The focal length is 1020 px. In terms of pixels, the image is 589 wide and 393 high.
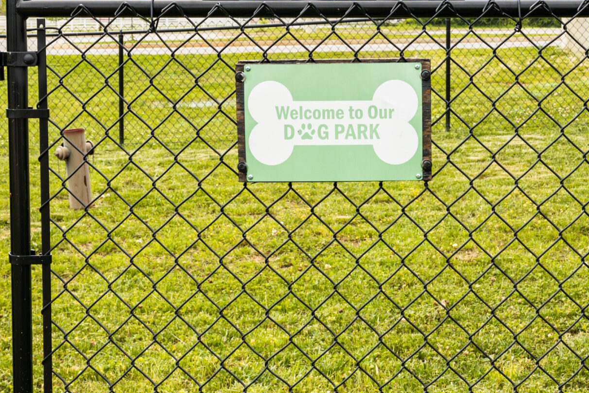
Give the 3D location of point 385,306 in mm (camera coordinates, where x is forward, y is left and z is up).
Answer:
(5541, -494, -600)

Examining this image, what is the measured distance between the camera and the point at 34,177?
29.5 ft

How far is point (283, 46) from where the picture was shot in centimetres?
1856

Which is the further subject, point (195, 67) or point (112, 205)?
point (195, 67)

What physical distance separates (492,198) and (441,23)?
2101 mm

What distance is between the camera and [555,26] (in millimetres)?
2634

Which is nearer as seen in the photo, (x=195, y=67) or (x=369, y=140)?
(x=369, y=140)

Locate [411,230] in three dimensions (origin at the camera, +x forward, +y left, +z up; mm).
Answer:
(7136, -810, -241)

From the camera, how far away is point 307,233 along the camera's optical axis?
7207mm

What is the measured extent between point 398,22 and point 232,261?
391cm

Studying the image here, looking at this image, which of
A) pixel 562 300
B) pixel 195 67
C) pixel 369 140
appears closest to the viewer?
pixel 369 140

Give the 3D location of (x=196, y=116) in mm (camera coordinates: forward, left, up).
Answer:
(12727, 1226, 996)

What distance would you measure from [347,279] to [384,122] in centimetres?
397

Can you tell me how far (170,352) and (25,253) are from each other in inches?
102

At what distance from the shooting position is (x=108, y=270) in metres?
6.33

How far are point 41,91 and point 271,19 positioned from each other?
1.80 feet

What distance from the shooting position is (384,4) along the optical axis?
2.24 meters

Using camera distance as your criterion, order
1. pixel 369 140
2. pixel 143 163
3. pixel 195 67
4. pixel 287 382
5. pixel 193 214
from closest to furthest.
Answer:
pixel 369 140, pixel 287 382, pixel 193 214, pixel 143 163, pixel 195 67

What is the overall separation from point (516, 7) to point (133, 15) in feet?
2.78

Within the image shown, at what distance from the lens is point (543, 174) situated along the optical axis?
32.0ft

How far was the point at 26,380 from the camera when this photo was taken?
2.30 m

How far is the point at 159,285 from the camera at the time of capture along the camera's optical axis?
592cm
